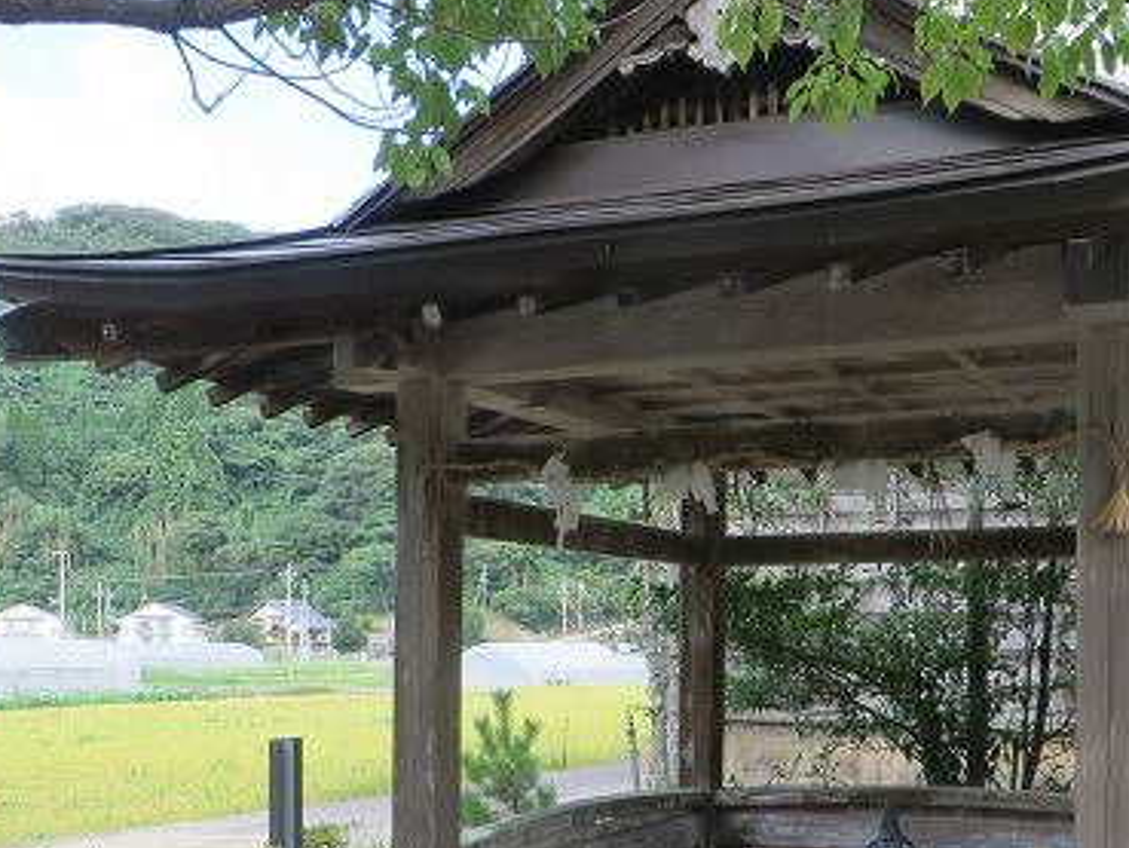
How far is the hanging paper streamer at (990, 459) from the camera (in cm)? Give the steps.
Edge pixels: (983, 430), (1006, 495)
True size ≈ 27.7 cm
Size in pixels = √((1006 - 983)² + (495 - 430)²) = 69 px
Focal length ≈ 1420 px
Depth = focal length × true size / size in pixels = 1420 × 27.7 / 69 = 570.1 cm
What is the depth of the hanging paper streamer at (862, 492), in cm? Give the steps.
Edge pixels: (830, 485), (894, 485)
True size ≈ 27.2 cm
Size in pixels = 894 - 830 = 64 px
Depth = focal length × true size / size in pixels = 1420 × 27.2 / 64 = 603.5 cm
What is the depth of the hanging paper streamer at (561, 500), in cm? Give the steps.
Edge pixels: (546, 460), (567, 545)
True size ≈ 34.2 cm
Size in pixels = √((567 - 546)² + (545 - 460)²) = 88 px
Depth = focal length × true size / size in pixels = 1420 × 34.2 / 88 = 551.9 cm
